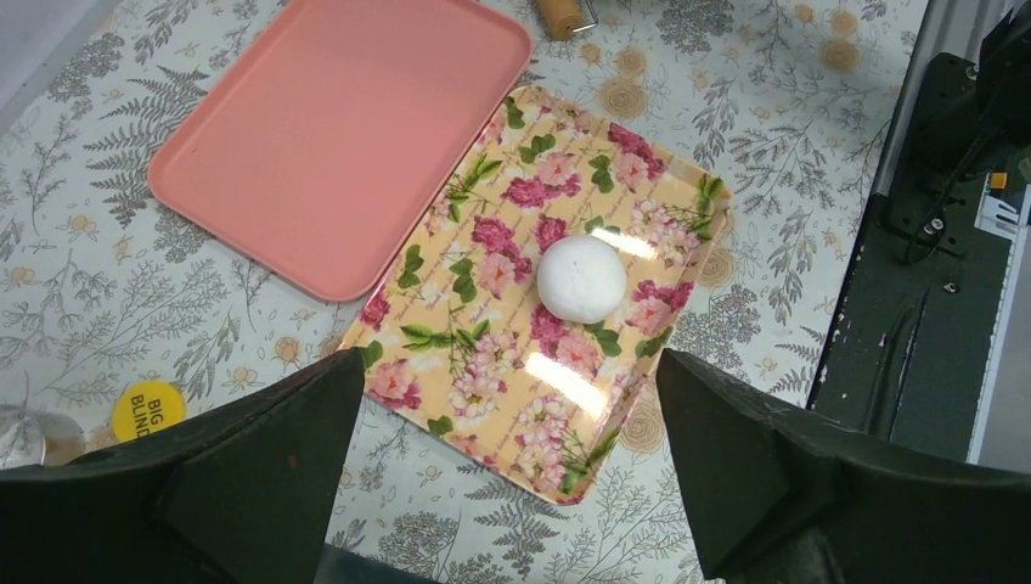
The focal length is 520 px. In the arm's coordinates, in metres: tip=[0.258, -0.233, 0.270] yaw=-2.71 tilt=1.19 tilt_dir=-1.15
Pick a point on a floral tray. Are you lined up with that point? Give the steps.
Floral tray: at (517, 382)
Where the gripper would land if lowered vertically: (505, 429)
Error right in the image ≈ 0.008 m
Error up in the image ≈ 0.035 m
Image right, in the arm's axes = (cos(yaw), sin(yaw)) = (cos(-2.71), sin(-2.71)) = (-0.908, -0.418)
Image up, in the arm's axes = (-sin(yaw), cos(yaw)) = (0.418, -0.908)
Move = error right · image right + error up · image up = 0.008 · (-0.908, -0.418) + 0.035 · (0.418, -0.908) = (0.007, -0.035) m
Target = tip + move = (0.258, -0.233) + (0.007, -0.035) = (0.265, -0.268) m
Distance to move = √(0.007² + (-0.035)²) = 0.036 m
Lined up (within 0.02 m)? 0.036 ≥ 0.02, so no
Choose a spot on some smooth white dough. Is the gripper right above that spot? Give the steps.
Smooth white dough: at (581, 270)
Where the gripper would land if lowered vertically: (505, 429)
Error right in the image ≈ 0.055 m
Error up in the image ≈ 0.110 m
Image right, in the arm's axes = (cos(yaw), sin(yaw)) = (cos(-2.71), sin(-2.71)) = (-0.908, -0.418)
Image up, in the arm's axes = (-sin(yaw), cos(yaw)) = (0.418, -0.908)
Move = error right · image right + error up · image up = 0.055 · (-0.908, -0.418) + 0.110 · (0.418, -0.908) = (-0.004, -0.123) m
Target = tip + move = (0.258, -0.233) + (-0.004, -0.123) = (0.254, -0.356) m
Distance to move = √((-0.004)² + (-0.123)²) = 0.123 m
Lined up (within 0.02 m)? 0.123 ≥ 0.02, so no
